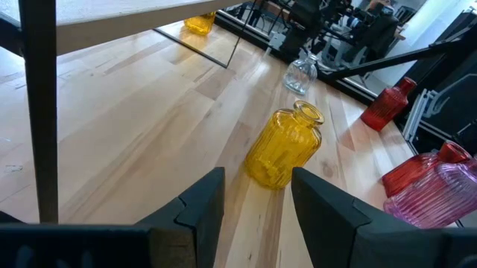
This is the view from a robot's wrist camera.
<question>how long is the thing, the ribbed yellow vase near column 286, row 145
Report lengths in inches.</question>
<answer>4.1 in.</answer>
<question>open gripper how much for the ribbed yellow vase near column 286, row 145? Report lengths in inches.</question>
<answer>2.4 in.</answer>
